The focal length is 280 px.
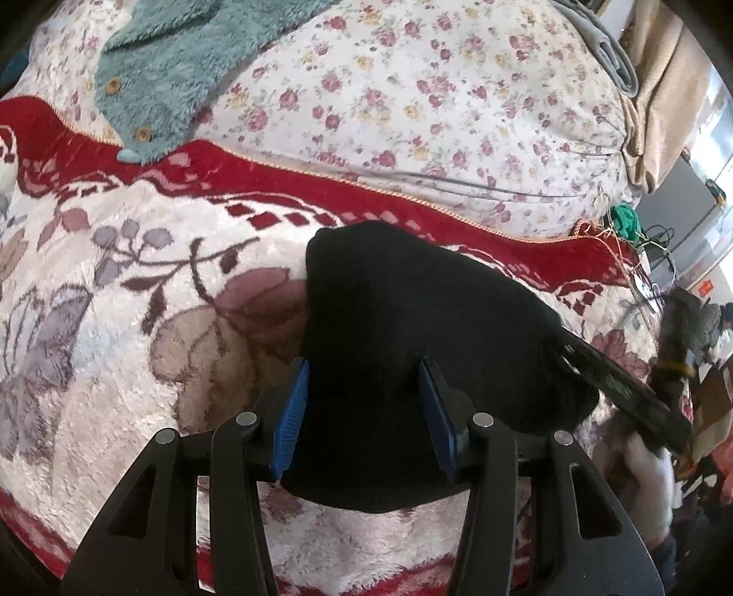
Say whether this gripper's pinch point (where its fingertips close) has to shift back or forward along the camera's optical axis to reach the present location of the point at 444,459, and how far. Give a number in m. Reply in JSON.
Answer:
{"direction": "back", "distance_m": 0.058}

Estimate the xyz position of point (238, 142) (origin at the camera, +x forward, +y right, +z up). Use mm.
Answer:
(307, -166, 210)

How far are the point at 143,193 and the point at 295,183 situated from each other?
0.183m

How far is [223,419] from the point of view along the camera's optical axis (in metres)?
0.131

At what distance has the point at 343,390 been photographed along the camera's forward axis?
122 millimetres

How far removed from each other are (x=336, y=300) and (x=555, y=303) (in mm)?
421

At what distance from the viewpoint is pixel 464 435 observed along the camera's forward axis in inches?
2.82

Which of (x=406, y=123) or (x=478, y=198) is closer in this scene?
(x=406, y=123)

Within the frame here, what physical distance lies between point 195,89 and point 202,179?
5.05 inches

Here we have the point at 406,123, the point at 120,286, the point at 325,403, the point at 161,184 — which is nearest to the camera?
the point at 325,403

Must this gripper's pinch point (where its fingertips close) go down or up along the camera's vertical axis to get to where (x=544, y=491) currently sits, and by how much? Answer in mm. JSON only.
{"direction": "down", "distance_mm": 18}

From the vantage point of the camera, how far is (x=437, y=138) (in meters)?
0.356

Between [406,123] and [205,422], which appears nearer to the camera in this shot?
[205,422]

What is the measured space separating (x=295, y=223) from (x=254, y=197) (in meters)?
0.061

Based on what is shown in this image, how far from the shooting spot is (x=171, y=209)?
205 mm

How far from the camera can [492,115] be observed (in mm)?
372

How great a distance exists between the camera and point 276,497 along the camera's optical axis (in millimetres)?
119

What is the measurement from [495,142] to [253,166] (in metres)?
0.381

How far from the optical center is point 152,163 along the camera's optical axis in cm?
24.9

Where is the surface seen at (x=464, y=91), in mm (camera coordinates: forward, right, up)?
(343, 166, 340)

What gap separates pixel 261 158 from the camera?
32.7 cm

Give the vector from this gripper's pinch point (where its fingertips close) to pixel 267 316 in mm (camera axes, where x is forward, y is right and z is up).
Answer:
(50, -63, 24)

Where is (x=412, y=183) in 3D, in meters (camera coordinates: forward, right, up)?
(0.388, 0.073, 0.173)

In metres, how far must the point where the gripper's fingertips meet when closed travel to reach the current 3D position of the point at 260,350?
0.071

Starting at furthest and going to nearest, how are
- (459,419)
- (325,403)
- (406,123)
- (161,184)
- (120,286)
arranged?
(406,123), (161,184), (120,286), (325,403), (459,419)

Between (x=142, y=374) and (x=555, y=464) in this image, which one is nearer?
(x=555, y=464)

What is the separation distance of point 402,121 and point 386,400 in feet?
1.212
